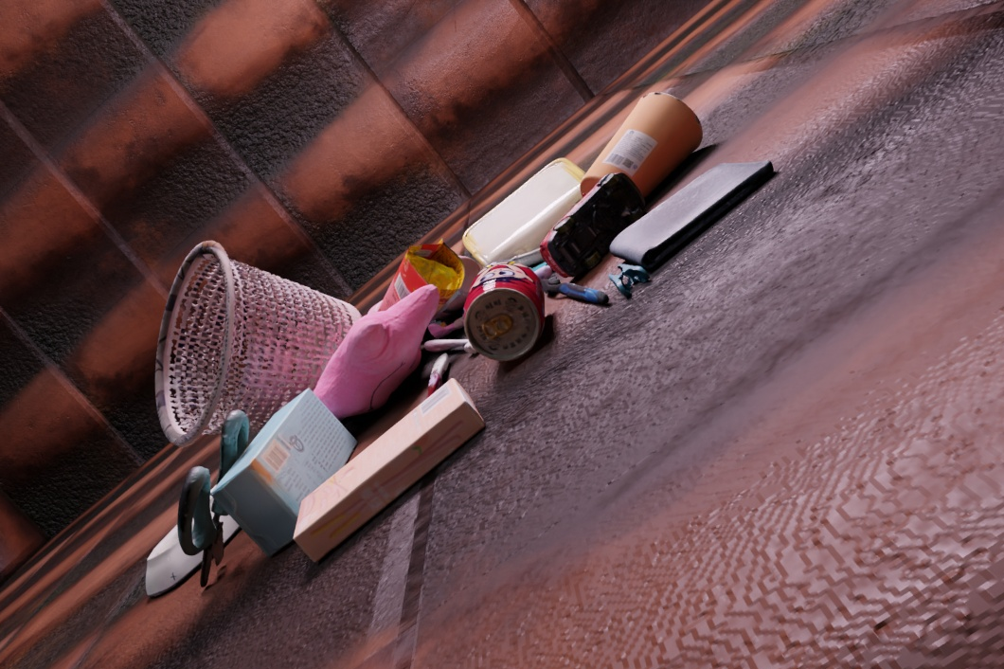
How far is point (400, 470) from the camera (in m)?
0.634
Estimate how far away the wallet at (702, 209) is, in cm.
68.0
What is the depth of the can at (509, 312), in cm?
71.9
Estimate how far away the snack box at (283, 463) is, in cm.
78.1
